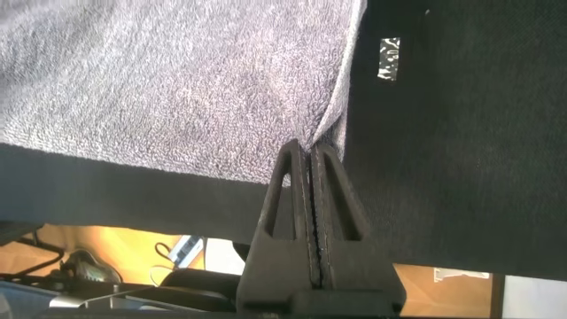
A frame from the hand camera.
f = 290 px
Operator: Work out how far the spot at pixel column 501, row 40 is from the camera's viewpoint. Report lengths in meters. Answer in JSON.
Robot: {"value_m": 0.198}
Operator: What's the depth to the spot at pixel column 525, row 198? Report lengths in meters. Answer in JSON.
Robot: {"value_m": 0.216}
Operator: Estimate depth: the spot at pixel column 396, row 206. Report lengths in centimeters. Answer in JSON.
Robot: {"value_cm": 24.5}
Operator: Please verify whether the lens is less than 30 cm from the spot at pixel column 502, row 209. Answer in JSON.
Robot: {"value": true}
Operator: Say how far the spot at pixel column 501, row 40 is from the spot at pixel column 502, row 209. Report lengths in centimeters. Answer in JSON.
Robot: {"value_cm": 12.6}
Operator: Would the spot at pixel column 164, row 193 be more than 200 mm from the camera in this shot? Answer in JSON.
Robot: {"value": true}
